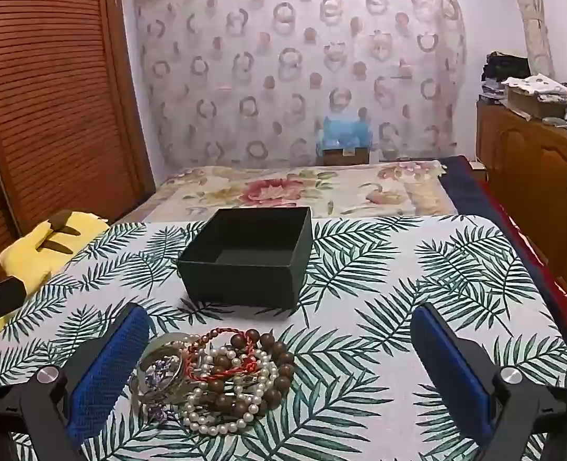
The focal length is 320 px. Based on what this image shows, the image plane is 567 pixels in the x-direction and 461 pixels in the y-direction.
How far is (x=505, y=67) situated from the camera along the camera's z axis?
1.507 metres

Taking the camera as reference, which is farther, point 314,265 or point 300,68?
point 300,68

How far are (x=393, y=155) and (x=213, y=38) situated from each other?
4.968ft

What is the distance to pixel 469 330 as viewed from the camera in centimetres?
26.3

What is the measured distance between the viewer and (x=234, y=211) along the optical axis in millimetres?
435

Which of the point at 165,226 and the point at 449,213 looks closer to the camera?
the point at 165,226

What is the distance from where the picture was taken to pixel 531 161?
1291mm

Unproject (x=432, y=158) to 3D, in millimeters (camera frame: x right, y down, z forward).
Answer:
(1056, -500, 2068)

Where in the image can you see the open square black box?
(247,262)

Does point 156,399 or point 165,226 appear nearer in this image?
point 156,399

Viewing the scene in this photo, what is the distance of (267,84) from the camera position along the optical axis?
81.07 inches

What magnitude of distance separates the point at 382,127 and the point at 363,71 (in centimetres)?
40.9

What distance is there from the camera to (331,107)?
2091 mm

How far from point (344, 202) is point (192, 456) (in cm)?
110.5

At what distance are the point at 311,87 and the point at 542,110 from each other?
1484mm

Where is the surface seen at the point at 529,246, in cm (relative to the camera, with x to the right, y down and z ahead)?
(80.2, 6.1, 82.7)

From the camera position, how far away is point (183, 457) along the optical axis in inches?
7.64

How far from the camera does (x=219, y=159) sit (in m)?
2.357
